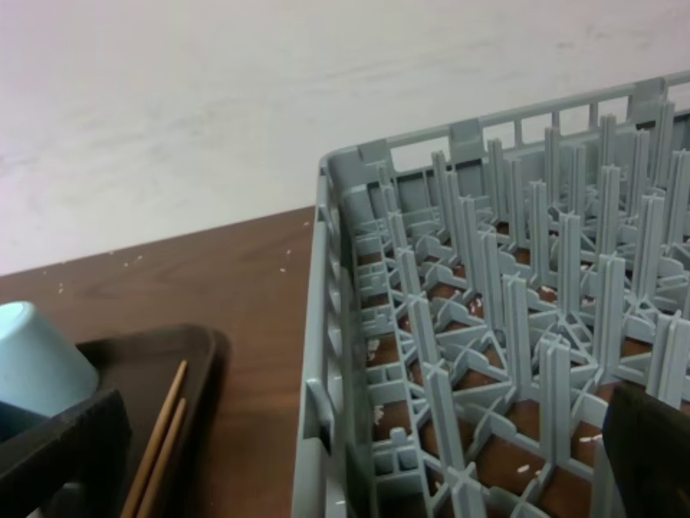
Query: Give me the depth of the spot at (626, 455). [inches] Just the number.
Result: 3.3
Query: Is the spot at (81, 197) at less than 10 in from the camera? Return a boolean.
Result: false
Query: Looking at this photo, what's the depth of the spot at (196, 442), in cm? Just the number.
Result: 32.2
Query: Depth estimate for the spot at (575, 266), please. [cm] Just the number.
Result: 30.5
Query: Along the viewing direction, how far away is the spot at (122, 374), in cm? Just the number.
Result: 40.5
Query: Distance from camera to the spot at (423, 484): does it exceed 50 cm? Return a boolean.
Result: false
